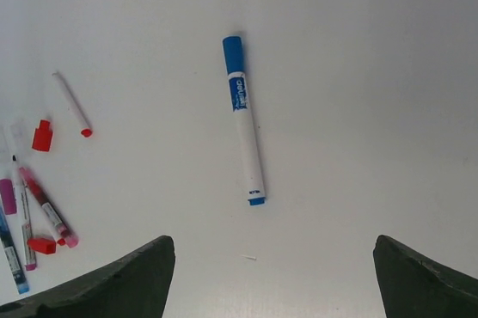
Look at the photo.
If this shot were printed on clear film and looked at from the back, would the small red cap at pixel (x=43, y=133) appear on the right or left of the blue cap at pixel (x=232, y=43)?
right
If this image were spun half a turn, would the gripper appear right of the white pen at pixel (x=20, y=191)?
no
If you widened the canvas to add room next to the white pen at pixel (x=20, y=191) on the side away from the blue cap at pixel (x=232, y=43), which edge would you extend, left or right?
left
